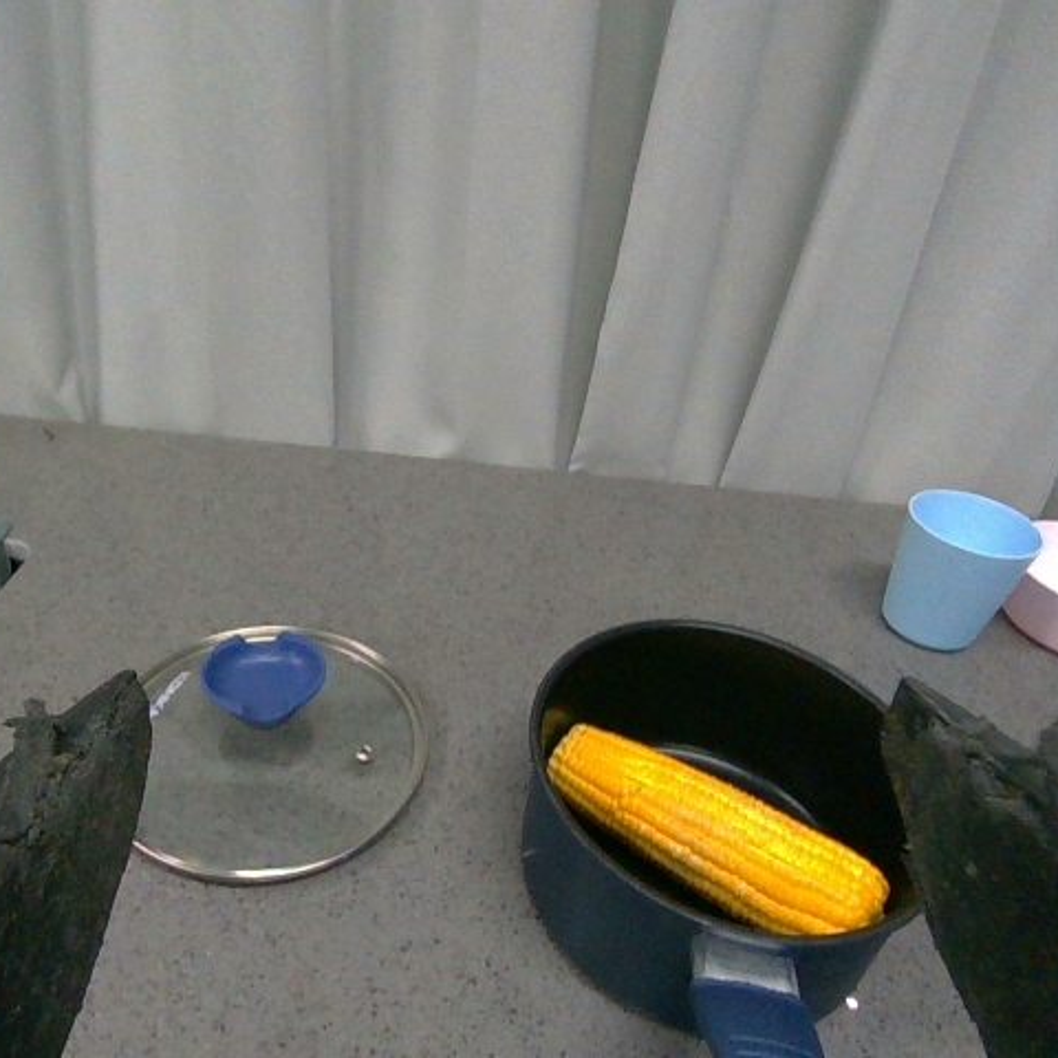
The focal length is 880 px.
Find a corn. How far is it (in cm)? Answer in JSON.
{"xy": [774, 871], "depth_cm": 33.7}
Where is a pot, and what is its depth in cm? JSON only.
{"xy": [761, 715], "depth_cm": 43.7}
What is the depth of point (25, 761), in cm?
7.9
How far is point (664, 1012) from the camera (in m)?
0.340
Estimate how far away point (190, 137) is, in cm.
62.0
